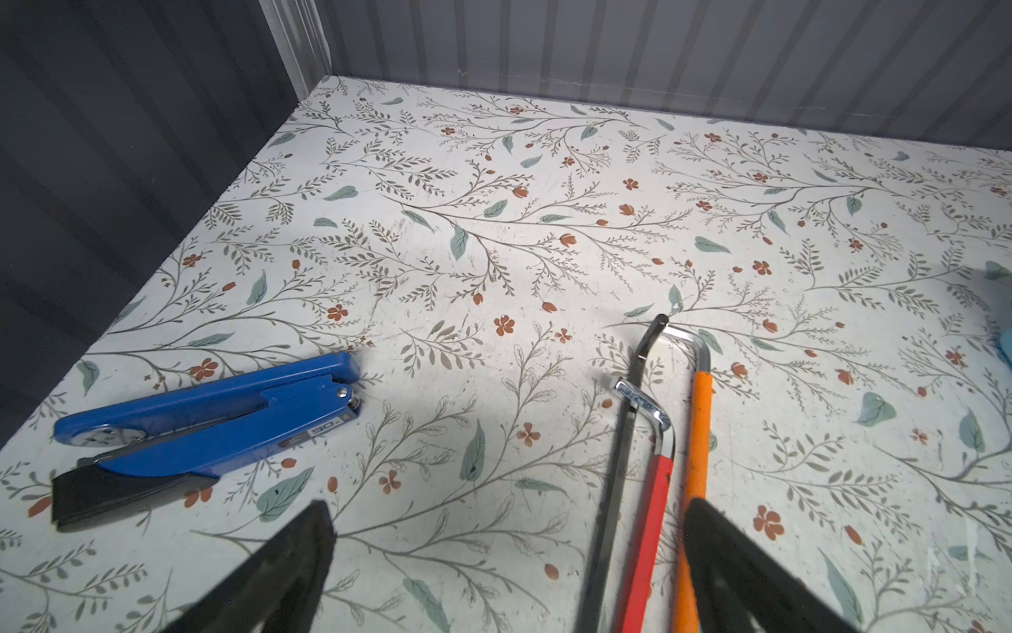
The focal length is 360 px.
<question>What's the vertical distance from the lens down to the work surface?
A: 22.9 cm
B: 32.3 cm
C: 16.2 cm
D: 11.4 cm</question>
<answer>A</answer>
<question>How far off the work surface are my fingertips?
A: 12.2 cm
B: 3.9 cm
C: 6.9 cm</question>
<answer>A</answer>
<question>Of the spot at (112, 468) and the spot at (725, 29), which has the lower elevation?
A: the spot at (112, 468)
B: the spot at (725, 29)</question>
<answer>A</answer>
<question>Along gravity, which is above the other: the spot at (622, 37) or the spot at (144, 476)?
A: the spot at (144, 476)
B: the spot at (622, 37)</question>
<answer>B</answer>
